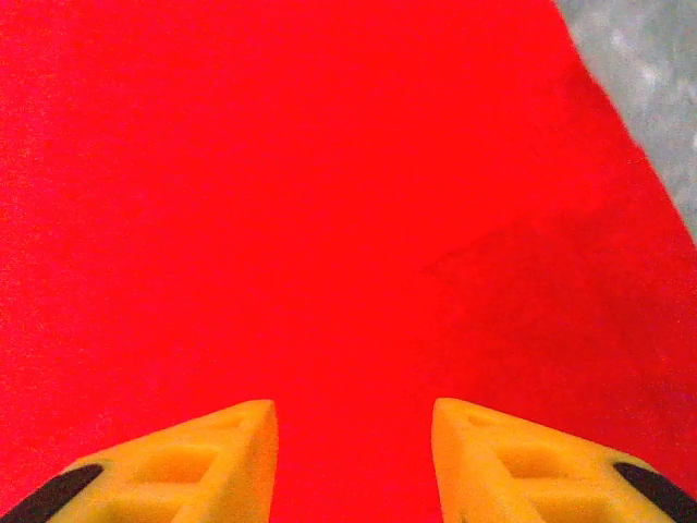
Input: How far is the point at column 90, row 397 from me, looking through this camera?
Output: I'd estimate 0.170 m.
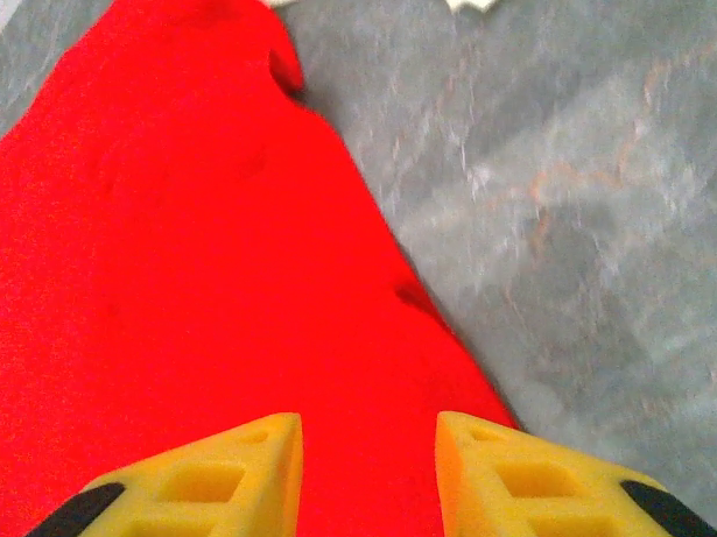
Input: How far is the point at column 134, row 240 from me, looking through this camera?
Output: I'd estimate 0.231 m.
